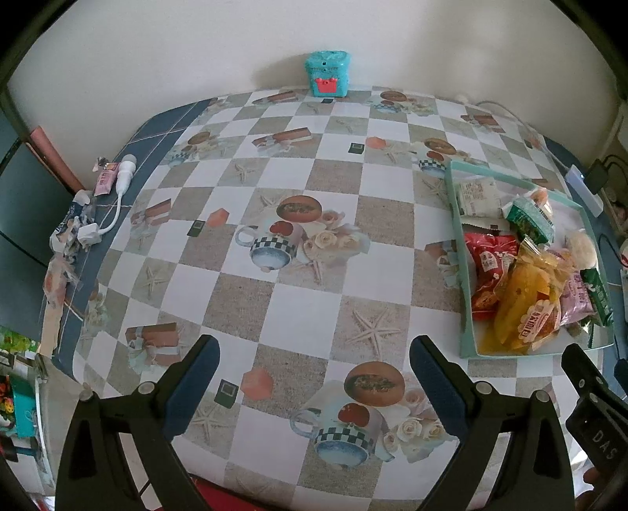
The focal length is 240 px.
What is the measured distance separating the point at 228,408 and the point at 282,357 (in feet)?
0.24

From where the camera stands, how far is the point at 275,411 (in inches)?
7.18

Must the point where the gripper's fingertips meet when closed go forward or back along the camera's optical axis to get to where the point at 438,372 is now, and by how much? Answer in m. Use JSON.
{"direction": "back", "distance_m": 0.053}

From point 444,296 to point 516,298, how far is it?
0.08 metres

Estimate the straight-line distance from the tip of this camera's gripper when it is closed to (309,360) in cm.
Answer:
8.3

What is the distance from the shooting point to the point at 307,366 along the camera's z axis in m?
0.20

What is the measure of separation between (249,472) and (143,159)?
0.59 metres

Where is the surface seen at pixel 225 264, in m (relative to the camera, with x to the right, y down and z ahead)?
(-0.095, -0.006, 0.252)

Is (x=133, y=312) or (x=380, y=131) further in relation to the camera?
(x=380, y=131)

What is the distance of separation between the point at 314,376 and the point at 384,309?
8.6cm

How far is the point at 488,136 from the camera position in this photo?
0.997 ft

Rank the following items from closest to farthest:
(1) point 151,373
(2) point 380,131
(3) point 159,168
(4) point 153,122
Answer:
(1) point 151,373 < (2) point 380,131 < (3) point 159,168 < (4) point 153,122

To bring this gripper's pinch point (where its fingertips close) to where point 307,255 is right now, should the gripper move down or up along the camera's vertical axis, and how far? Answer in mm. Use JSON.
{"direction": "up", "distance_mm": 50}

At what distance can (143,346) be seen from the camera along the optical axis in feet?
0.72

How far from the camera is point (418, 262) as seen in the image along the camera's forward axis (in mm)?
226

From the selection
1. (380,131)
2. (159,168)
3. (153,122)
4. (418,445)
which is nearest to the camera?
(418,445)

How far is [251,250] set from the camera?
255mm

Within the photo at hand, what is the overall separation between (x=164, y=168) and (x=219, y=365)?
36.8 centimetres

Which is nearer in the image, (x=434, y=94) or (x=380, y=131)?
(x=380, y=131)

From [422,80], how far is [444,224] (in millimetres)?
371

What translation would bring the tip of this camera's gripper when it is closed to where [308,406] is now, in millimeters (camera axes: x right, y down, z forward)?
(-3, 81, 52)

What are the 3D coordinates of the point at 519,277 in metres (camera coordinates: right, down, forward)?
(0.169, 0.006, 0.143)

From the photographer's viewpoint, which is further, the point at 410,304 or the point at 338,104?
the point at 338,104

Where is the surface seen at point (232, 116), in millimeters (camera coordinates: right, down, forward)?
(-164, -312, 400)

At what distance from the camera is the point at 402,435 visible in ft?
0.52

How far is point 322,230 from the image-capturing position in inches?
10.02

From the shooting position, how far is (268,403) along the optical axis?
186 mm
